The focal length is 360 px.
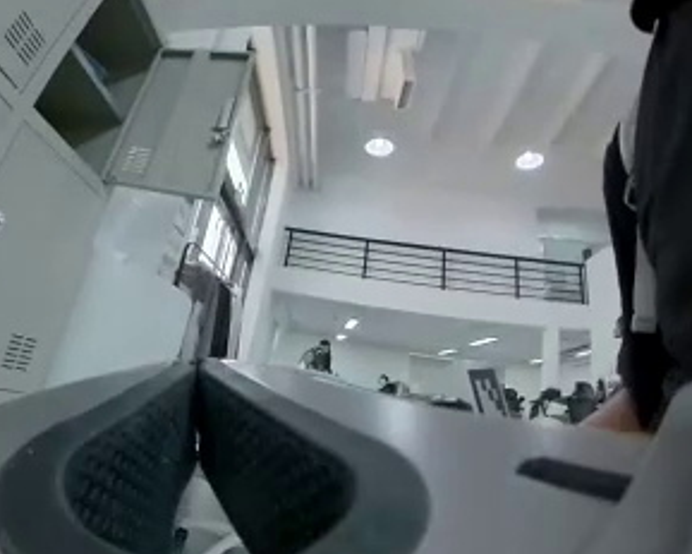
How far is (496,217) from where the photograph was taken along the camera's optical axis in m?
7.356

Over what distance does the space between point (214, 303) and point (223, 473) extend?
7.882ft

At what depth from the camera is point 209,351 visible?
2.285m

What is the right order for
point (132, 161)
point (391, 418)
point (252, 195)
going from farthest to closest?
point (252, 195)
point (132, 161)
point (391, 418)

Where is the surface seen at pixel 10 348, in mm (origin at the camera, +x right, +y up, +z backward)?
(-530, -156, -437)

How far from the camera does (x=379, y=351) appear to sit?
7055 millimetres

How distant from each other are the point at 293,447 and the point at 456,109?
6.224 metres

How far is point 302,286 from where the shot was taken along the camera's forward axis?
6804 mm

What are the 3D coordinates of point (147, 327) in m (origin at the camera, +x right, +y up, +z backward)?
(-0.493, -0.150, -0.845)

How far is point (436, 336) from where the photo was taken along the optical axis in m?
7.078

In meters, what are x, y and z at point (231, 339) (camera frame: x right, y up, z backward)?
(-0.832, -0.493, -2.684)

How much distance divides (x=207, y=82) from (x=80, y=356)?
68.3 cm

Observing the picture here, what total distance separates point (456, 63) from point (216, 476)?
5591mm

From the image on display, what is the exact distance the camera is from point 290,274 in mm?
6815

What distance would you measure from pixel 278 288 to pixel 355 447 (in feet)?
22.244

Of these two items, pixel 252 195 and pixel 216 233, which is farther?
pixel 252 195

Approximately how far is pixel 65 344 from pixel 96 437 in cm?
71.6

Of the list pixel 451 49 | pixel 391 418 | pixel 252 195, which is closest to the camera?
pixel 391 418

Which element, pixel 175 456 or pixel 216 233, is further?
pixel 216 233

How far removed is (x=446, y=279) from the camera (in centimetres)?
712.6

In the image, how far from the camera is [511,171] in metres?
6.855

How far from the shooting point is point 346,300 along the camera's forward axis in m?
6.849

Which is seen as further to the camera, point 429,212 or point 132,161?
point 429,212
